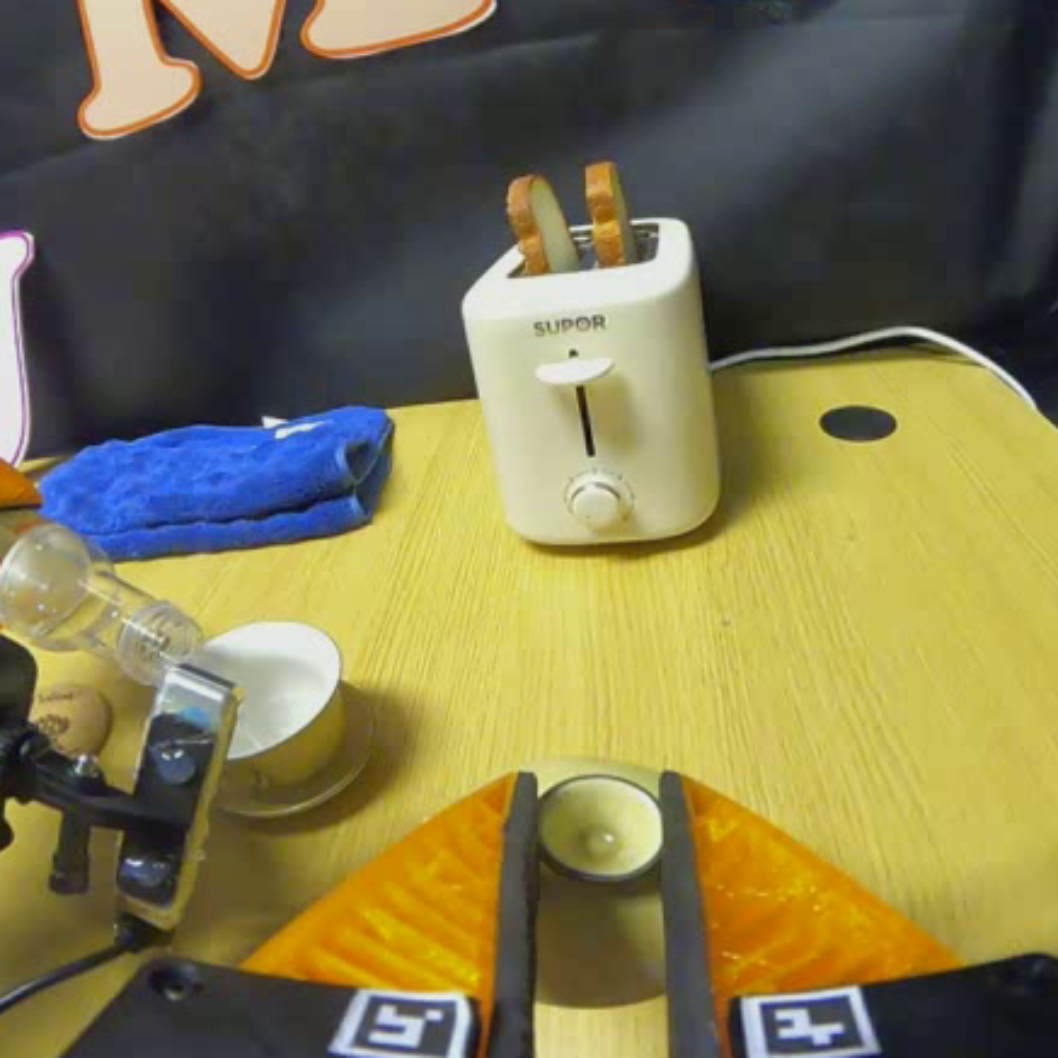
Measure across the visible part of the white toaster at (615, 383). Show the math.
Real span ≈ 12.4 cm
Endpoints: (484, 405), (708, 369)
Span in the image = √((708 − 484)² + (405 − 369)²) = 227 px
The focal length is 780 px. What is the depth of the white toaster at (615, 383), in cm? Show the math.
Depth = focal length × real span / span in the image = 780 × 12.4 / 227 = 42.6 cm
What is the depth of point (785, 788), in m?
0.27
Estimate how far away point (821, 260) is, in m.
0.61
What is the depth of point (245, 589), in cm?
46.8
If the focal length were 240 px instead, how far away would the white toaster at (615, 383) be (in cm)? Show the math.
Depth = focal length × real span / span in the image = 240 × 12.4 / 227 = 13.1 cm
